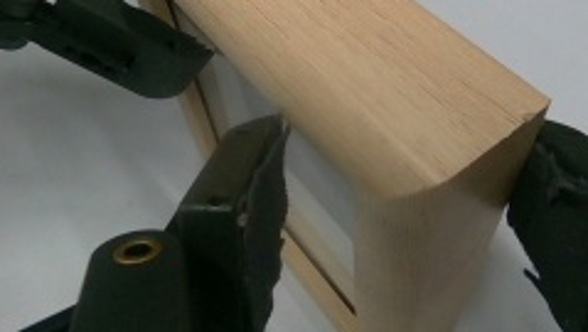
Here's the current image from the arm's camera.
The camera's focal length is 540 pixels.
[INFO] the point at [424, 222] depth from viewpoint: 8 centimetres
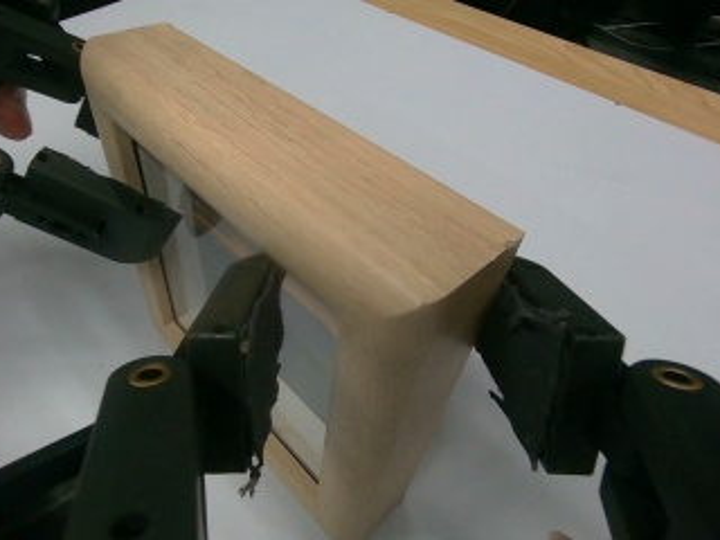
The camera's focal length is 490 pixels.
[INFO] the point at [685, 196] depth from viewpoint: 27 centimetres
